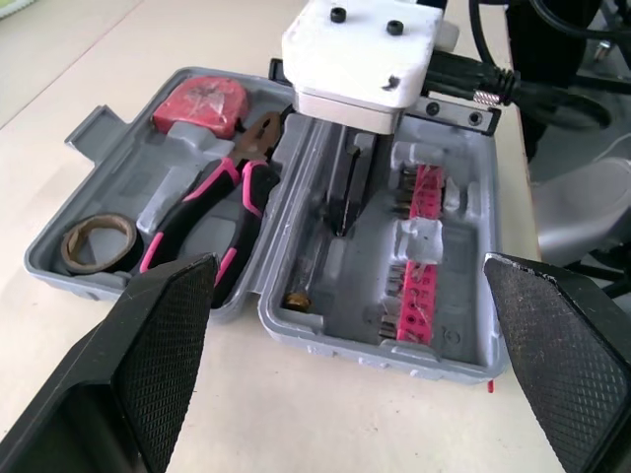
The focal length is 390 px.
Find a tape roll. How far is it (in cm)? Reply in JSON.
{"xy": [75, 236], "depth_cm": 21.8}
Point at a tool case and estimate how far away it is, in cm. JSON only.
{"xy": [143, 163], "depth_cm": 26.5}
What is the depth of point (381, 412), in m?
0.184
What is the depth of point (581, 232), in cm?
36.8
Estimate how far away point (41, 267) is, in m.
0.205
